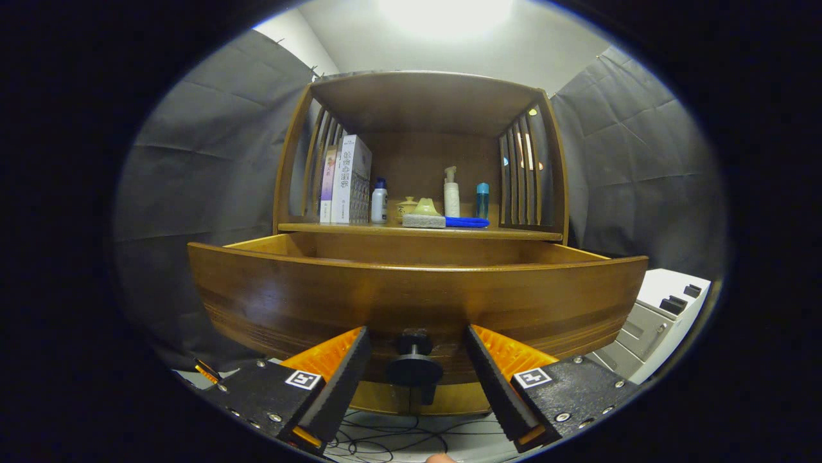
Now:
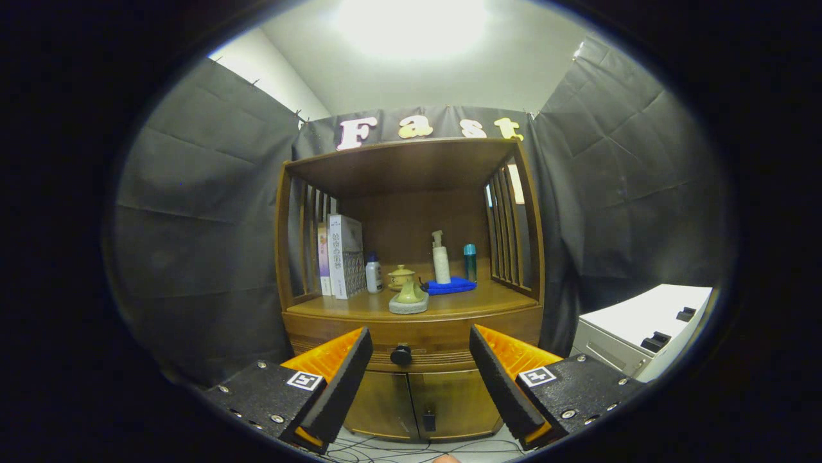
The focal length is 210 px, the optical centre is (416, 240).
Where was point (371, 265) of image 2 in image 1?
[379, 191]
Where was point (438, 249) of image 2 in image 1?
[450, 185]
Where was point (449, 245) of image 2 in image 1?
[461, 184]
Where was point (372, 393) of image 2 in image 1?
hidden
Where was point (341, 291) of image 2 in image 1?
[344, 213]
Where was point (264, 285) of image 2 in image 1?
[255, 225]
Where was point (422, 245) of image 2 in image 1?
[431, 187]
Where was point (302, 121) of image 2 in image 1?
[316, 75]
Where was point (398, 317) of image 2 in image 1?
[412, 227]
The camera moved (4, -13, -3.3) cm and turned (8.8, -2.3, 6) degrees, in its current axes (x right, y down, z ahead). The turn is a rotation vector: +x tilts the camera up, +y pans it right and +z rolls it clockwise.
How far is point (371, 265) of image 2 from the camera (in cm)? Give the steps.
In image 1: (379, 191)
Lens distortion: too large to triangulate
Estimated depth ~ 57.8 cm
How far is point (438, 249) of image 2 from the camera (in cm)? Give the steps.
In image 1: (450, 185)
Lens distortion: too large to triangulate
Estimated depth ~ 62.7 cm
